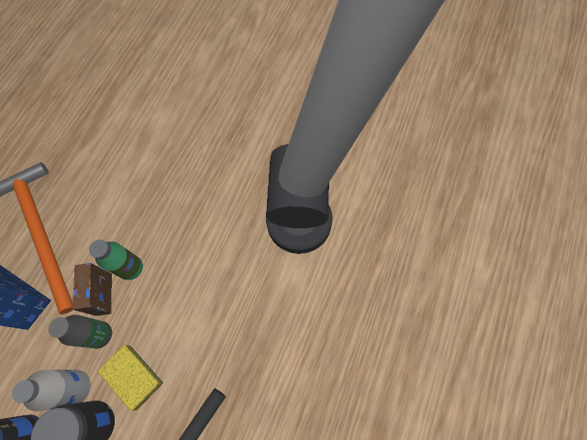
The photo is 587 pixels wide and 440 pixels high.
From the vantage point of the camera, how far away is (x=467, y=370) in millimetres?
702

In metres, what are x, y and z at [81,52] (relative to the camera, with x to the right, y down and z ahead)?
(-0.497, -0.392, 0.960)

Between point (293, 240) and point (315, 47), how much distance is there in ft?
1.590

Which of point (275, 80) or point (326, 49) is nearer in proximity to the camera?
point (326, 49)

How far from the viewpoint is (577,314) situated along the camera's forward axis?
731 mm

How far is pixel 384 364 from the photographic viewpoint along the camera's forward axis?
0.708 meters

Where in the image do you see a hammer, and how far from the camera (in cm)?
(38, 232), 78.1 cm

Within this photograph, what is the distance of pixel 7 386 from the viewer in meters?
0.708

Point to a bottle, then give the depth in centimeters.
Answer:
(81, 331), 64.0 centimeters

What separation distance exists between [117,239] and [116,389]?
274 millimetres

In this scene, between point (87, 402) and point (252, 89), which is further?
point (252, 89)

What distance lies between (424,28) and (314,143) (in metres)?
0.178

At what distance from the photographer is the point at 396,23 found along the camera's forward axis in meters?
0.291

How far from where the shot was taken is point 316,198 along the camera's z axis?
596 mm

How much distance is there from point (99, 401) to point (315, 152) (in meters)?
0.556

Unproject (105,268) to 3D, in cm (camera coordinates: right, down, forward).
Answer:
(-31.2, 8.0, 68.3)

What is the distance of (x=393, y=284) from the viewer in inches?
29.76

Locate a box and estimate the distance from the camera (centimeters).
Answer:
[92,290], 68.8 centimeters

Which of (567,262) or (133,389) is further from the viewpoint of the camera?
(567,262)

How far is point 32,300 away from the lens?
711 millimetres
